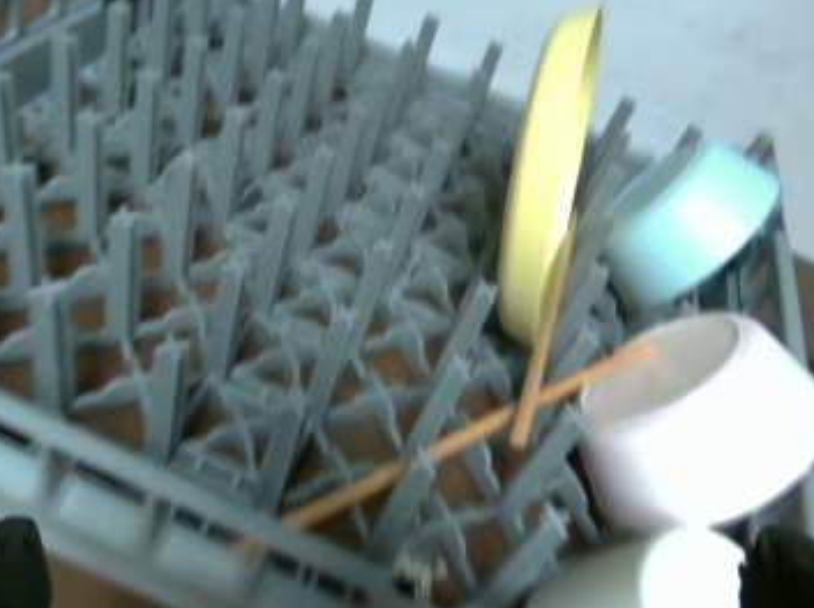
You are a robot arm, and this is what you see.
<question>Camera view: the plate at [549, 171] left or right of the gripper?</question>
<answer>Right</answer>
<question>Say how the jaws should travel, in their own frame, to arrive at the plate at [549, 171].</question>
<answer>Right: 0.066 m, down: 0.022 m, forward: 0.245 m</answer>
